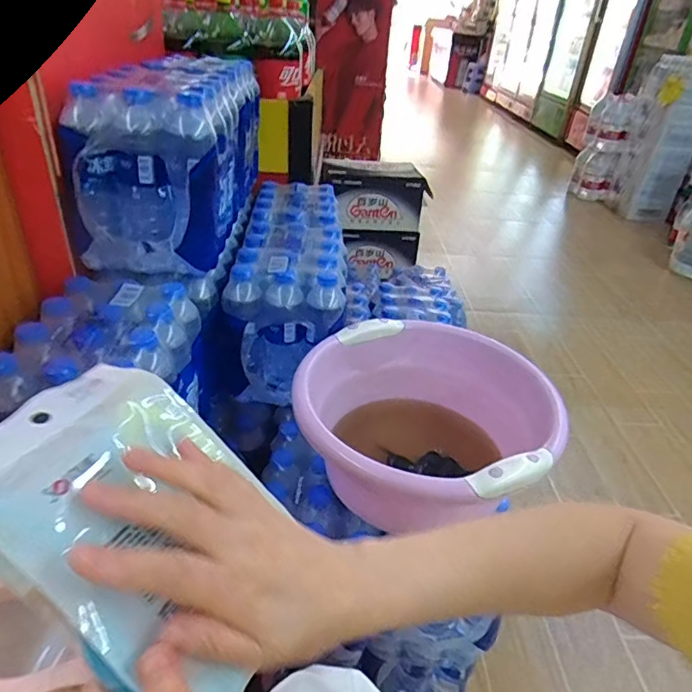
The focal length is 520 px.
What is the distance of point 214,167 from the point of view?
697 mm

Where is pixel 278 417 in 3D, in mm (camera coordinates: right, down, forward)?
(-114, 121, 883)

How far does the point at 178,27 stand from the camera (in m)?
1.100

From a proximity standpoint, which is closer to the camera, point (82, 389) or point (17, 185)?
point (82, 389)

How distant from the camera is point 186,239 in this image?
0.698m

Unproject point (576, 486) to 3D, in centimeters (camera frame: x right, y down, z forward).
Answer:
(63.4, 38.7, 143.3)

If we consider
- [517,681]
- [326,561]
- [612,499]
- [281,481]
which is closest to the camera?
[326,561]

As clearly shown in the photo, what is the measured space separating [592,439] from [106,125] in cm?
151.2

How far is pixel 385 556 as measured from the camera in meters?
0.321

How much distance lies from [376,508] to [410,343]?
0.908ft

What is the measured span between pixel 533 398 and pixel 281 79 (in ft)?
2.636

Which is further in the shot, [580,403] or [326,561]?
[580,403]

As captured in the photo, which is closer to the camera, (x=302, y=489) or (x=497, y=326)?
(x=302, y=489)

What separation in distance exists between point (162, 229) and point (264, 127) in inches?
21.48

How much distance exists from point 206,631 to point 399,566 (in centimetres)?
12.0

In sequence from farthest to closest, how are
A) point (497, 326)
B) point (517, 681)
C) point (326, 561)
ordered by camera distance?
point (497, 326) → point (517, 681) → point (326, 561)

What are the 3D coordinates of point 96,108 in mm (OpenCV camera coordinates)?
(-294, -280, 614)

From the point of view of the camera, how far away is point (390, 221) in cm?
179.1

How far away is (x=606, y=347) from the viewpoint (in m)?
2.052

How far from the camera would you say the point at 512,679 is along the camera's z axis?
3.182 ft

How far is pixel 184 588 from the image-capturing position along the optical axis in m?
0.245

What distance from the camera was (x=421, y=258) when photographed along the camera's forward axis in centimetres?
266.8

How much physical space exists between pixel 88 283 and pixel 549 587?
0.657m
